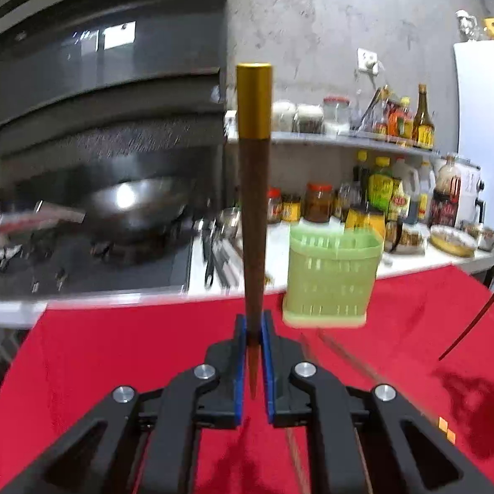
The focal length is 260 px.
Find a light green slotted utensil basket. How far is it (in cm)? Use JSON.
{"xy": [331, 281], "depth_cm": 35.9}
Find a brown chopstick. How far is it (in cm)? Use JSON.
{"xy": [253, 229], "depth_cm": 5.8}
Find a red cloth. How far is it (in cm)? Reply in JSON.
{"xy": [126, 354], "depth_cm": 32.4}
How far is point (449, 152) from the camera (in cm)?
87.1
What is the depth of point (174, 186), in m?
0.699
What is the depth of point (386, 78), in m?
0.699
